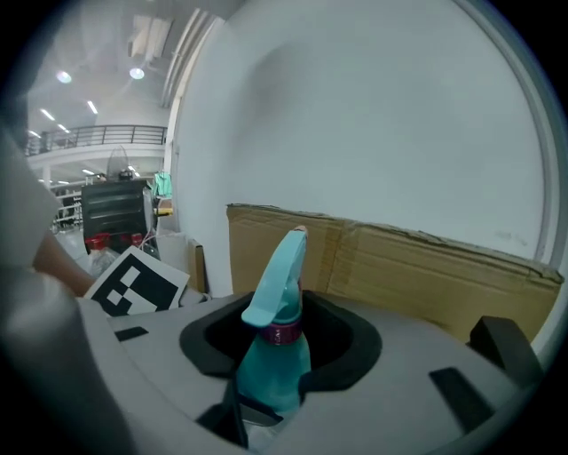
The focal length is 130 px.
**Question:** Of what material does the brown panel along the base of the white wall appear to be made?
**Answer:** Corrugated cardboard

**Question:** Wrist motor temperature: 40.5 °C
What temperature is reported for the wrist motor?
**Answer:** 40.5 °C

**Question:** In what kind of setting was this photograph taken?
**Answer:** It was taken in a large indoor space with bright ceiling lights and a railed upper level.

**Question:** Compare the depth of the point at x=206, y=110 and the point at x=284, y=179; which is closer to the camera? Answer in a sentence.
**Answer:** In this photo, of the point at x=206, y=110 and the point at x=284, y=179, the one closer to the camera is the point at x=284, y=179.

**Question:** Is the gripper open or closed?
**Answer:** The black jaws of the gripper appear to be open, with a gap between them.

**Question:** If I drew a straight line from the purple collar @ x=282, y=334 to the point at x=251, y=287, how long would it be? Answer in a sentence.
**Answer:** The Euclidean distance from the purple collar @ x=282, y=334 to the point at x=251, y=287 measures 10.7 inches.

**Question:** Which one is more in the foreground, the purple collar @ x=282, y=334 or the point at x=372, y=183? Answer in a sentence.
**Answer:** Between the purple collar @ x=282, y=334 and the point at x=372, y=183, the one closer to the camera is the purple collar @ x=282, y=334.

